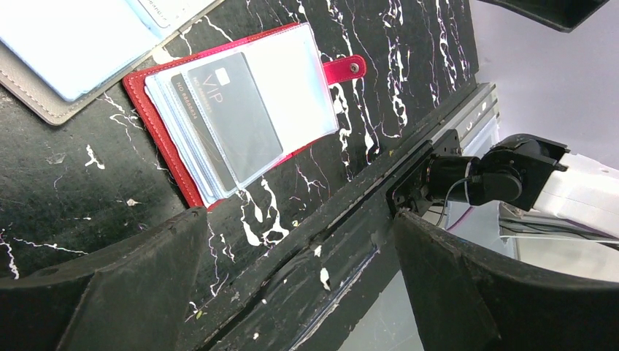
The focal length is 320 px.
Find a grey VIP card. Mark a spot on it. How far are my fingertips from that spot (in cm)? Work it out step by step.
Where the fingertips would meet: pixel (298, 216), depth: about 14.9 cm
Grey VIP card: pixel (222, 82), depth: about 22.3 cm
Ahead = object depth - fingertip depth = 22.3 - 14.9 = 7.4 cm
Right of the fingertips: about -5.5 cm
Down from the fingertips: about -8.6 cm
Total distance = sqrt(ahead^2 + right^2 + down^2) = sqrt(7.4^2 + (-5.5)^2 + (-8.6)^2) = 12.6 cm
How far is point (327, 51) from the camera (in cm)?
31.3
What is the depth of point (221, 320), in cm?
25.5
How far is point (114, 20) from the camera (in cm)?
17.9
